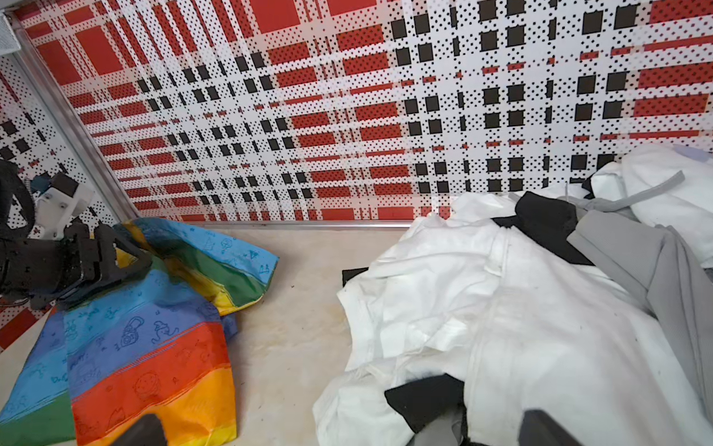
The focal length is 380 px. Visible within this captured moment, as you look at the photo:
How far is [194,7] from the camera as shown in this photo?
56.1cm

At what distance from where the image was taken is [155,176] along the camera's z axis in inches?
32.00

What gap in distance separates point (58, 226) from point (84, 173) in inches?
17.01

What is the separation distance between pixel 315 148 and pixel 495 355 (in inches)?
18.70

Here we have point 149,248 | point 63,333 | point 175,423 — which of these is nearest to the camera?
point 175,423

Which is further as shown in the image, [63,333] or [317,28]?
[317,28]

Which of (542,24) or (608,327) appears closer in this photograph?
(608,327)

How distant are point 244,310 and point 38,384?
24.7 centimetres

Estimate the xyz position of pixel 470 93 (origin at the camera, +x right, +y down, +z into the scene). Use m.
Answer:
(0.156, -0.166, 0.525)

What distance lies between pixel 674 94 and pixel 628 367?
0.357m

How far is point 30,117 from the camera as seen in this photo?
71.2cm

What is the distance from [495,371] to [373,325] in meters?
0.203

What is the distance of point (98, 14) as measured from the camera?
61.4cm

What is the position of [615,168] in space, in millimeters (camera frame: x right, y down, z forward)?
(301, -60, 452)

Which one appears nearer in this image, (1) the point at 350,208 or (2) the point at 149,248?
(2) the point at 149,248

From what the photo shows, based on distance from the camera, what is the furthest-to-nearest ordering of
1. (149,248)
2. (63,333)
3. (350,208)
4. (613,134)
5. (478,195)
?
(350,208) > (478,195) > (149,248) > (613,134) > (63,333)

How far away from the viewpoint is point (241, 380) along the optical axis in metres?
0.457

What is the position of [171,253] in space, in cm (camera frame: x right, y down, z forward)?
(-28.3, 4.3, 56.9)

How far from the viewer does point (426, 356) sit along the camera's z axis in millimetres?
301

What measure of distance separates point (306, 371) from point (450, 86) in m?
0.398

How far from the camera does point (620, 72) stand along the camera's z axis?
1.487 ft

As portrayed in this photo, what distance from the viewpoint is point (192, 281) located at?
21.71 inches

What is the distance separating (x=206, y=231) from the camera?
0.565m
